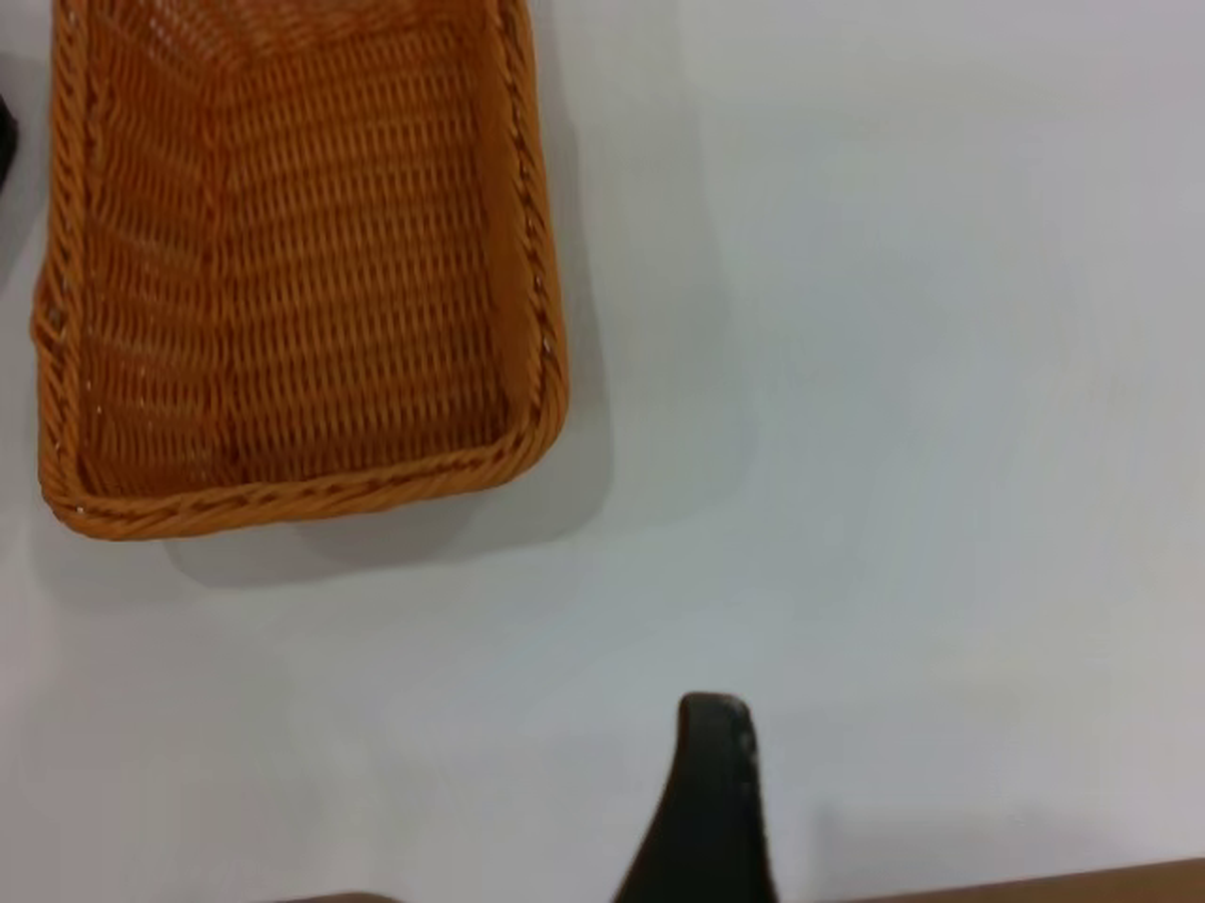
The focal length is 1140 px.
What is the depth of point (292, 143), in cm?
54.7
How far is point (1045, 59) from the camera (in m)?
0.511
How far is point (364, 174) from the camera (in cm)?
53.6
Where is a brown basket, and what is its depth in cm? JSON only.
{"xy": [283, 264], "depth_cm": 52.9}
